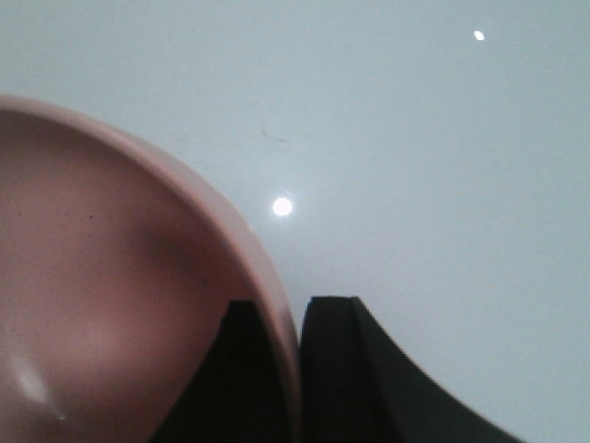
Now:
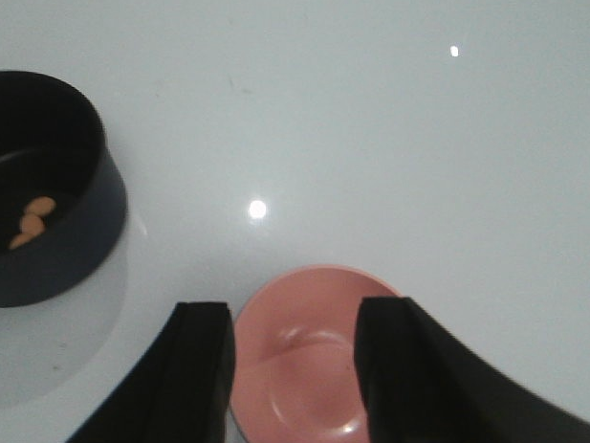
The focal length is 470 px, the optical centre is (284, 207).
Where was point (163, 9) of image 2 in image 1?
[190, 49]
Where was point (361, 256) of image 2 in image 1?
[450, 354]
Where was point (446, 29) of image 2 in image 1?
[518, 50]
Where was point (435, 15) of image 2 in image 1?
[503, 34]
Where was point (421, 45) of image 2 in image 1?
[490, 72]
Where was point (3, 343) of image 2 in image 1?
out of view
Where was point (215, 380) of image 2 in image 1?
on the gripper
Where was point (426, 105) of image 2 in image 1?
[505, 148]
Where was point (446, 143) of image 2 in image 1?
[536, 195]
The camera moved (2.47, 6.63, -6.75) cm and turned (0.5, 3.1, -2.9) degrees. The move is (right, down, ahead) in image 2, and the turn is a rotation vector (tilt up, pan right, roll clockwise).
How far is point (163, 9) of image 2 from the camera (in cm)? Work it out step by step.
In image 1: (190, 49)
Lens distortion: small
Without the rotation = (190, 49) rotated by (-0.5, -3.1, 2.9) degrees = (172, 46)
Disparity in y = 46 - 9 = 37 px
Pixels from centre = 46 - 207 = -161 px
Depth = (focal length · move down - pixels from centre · move ahead) / disparity = (470 · 6.63 - (-161) · (-6.75)) / 37 = (3116.1 - 1086.75) / 37 = 2029.35 / 37 = 54.8 cm
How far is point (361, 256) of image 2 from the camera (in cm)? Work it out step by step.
In image 1: (450, 354)
Lens distortion: small
Without the rotation = (450, 354) rotated by (-0.5, -3.1, 2.9) degrees = (415, 363)
Disparity in y = 363 - 256 = 107 px
Pixels from centre = 363 - 207 = 156 px
Depth = (focal length · move down - pixels from centre · move ahead) / disparity = (470 · 6.63 - 156 · (-6.75)) / 107 = (3116.1 - (-1053)) / 107 = 4169.1 / 107 = 39.0 cm
